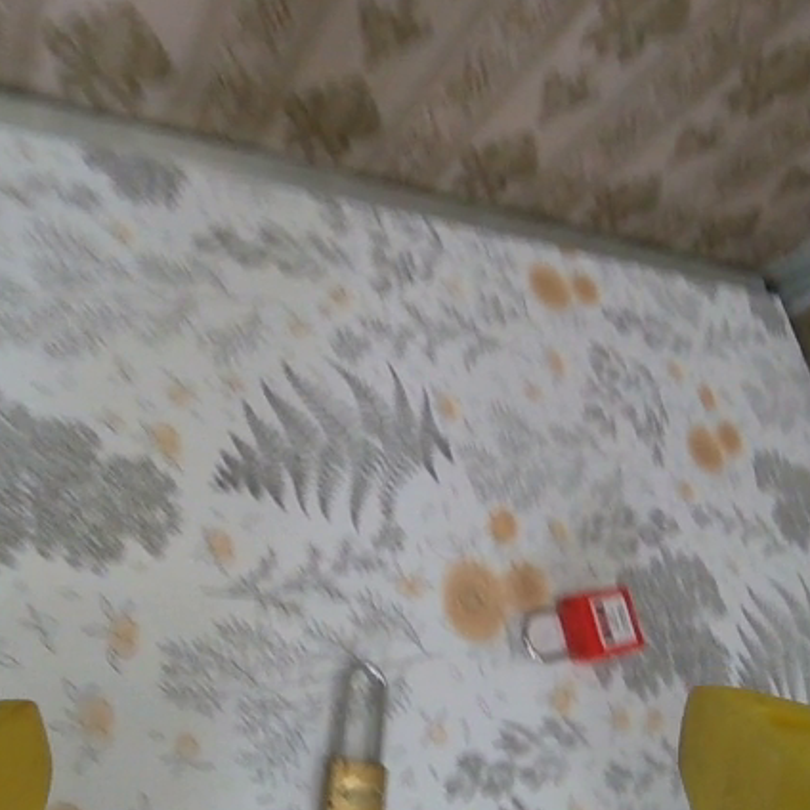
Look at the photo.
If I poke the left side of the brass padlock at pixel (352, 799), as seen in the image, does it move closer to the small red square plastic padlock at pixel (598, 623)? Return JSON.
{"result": "yes"}
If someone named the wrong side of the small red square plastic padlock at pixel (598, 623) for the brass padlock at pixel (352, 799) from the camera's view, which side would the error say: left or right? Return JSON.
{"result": "right"}
